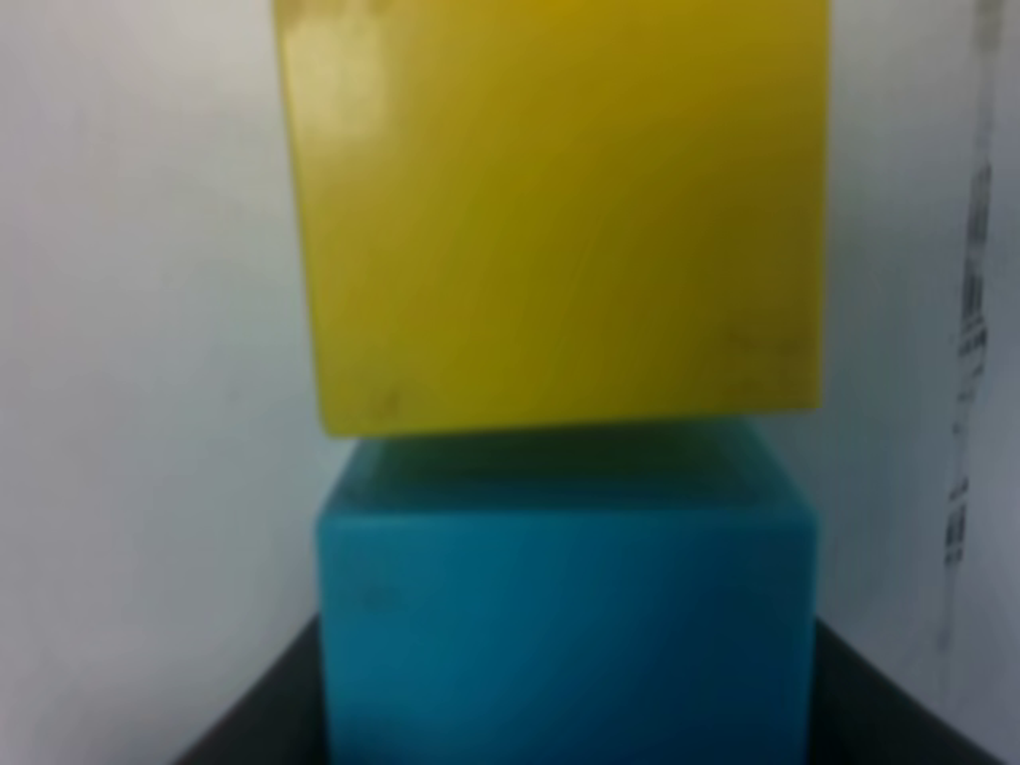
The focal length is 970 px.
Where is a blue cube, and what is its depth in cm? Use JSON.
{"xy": [566, 623], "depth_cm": 8.4}
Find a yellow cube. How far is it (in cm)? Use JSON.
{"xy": [558, 209], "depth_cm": 7.3}
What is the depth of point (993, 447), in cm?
11.5
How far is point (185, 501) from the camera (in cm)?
11.5
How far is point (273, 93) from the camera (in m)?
0.105
